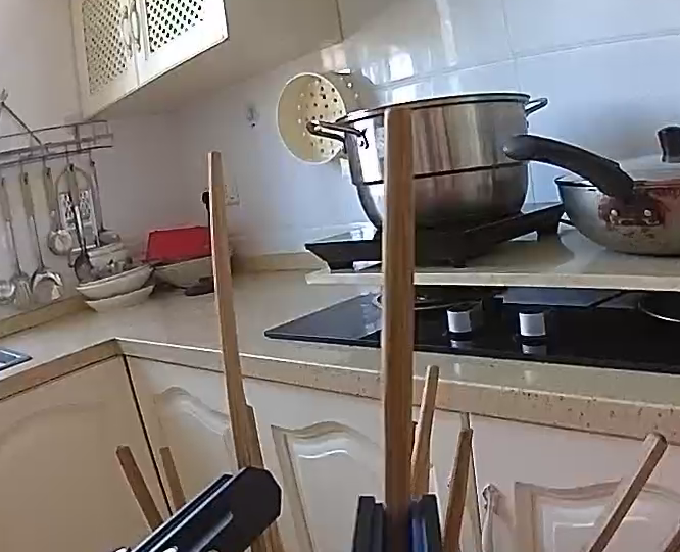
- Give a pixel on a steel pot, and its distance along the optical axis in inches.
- (442, 156), 32in
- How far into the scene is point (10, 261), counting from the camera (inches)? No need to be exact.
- Point (10, 261) sits 60in from the camera.
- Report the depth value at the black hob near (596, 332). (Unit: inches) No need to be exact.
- The z-distance from the camera to the black hob near (596, 332) is 26in.
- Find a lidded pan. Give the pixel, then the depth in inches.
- (679, 204), 23in
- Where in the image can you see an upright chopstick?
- (394, 301)
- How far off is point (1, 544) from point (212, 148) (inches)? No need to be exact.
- Point (212, 148) and point (1, 544) sit about 47in from each other.
